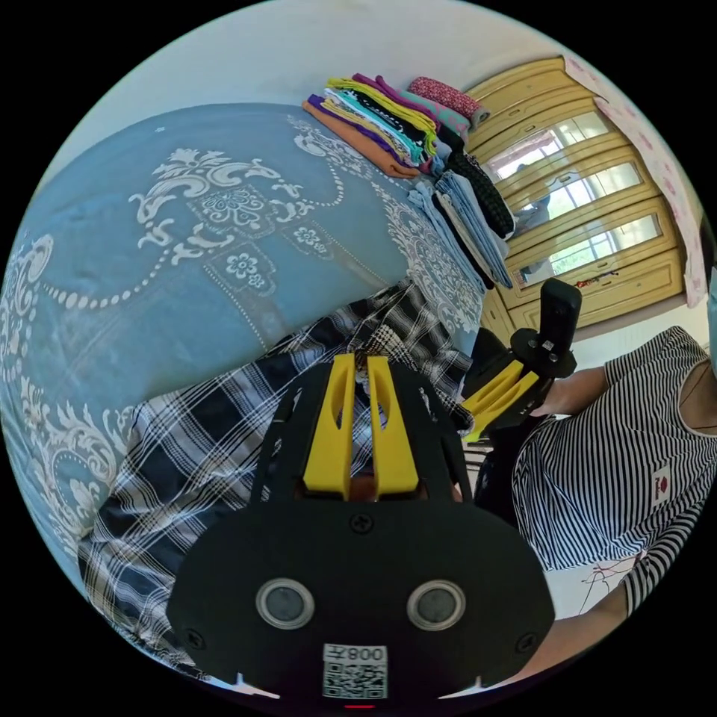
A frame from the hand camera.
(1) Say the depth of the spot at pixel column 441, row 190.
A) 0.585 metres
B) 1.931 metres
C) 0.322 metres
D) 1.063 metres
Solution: A
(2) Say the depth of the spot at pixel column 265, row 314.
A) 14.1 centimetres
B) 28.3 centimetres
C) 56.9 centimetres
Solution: B
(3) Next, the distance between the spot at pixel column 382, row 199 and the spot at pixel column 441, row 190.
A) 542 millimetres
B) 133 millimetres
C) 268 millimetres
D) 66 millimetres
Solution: C
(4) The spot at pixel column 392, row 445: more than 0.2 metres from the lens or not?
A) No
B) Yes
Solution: A
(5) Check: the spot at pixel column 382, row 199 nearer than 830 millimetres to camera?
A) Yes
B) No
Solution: A
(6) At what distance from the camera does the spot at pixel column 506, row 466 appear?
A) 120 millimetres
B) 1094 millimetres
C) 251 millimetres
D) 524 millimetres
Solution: D
